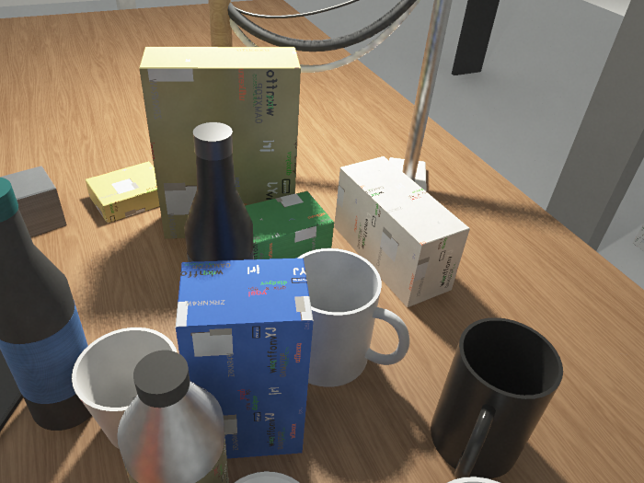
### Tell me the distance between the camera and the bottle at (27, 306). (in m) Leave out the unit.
0.378

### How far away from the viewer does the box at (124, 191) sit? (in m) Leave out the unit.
0.692

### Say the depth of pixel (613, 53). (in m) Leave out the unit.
1.848

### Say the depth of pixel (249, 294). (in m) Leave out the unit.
0.375

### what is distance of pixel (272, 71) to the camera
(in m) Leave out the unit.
0.552

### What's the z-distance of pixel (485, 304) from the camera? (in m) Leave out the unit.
0.622

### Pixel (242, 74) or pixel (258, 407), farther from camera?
pixel (242, 74)

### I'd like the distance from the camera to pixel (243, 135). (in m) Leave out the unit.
0.594

